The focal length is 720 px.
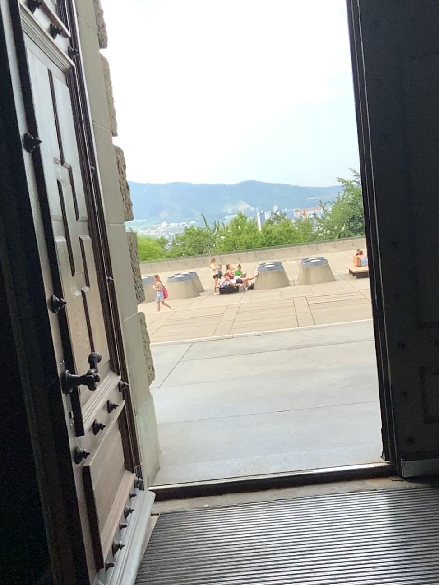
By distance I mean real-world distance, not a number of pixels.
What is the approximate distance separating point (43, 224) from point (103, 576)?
1.30 m

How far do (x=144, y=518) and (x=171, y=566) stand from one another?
0.54 m

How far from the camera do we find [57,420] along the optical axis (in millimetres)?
2373

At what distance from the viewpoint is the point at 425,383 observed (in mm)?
3667

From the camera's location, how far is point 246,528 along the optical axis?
3.33 metres

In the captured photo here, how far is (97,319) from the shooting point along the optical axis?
3.40m

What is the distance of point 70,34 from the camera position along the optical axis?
3.38 meters

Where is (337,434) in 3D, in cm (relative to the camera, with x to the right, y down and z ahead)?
(73, 88, 441)

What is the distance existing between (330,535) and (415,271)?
1378 millimetres

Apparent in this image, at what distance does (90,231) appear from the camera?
11.4 ft

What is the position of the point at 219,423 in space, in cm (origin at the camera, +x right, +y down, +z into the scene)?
(0, 90, 491)

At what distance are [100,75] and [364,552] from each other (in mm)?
2860

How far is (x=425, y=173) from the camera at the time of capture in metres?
3.57

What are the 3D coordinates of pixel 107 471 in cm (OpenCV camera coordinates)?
(-48, 77, 311)

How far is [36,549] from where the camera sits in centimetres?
316

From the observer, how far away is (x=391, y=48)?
3.51 metres
